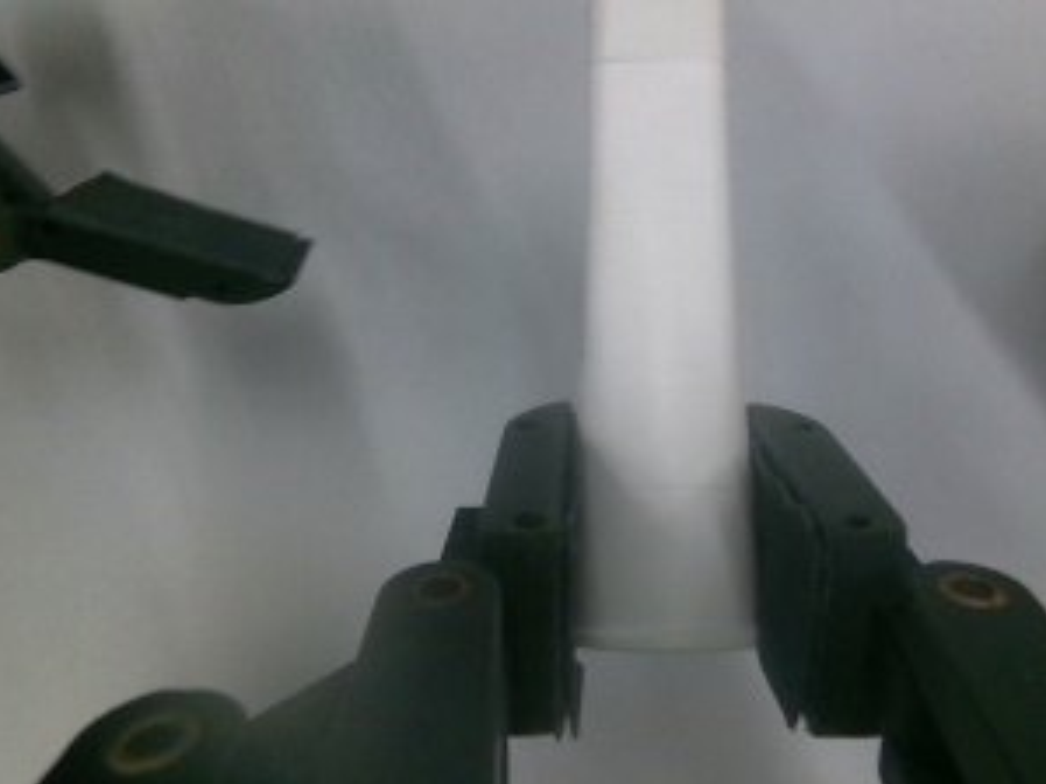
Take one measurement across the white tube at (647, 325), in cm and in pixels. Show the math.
Physical size ≈ 1.6 cm
Opposite edges: (589, 325), (732, 325)
Size in pixels = 732 − 589 = 143 px
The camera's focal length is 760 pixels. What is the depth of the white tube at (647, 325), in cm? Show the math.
Distance from the camera = focal length × physical size / size in pixels = 760 × 1.6 / 143 = 8.5 cm
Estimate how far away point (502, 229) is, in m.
0.180
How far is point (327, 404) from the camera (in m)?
0.173
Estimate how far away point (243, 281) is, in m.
0.133
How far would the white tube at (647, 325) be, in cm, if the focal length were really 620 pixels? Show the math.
Distance from the camera = focal length × physical size / size in pixels = 620 × 1.6 / 143 = 6.9 cm
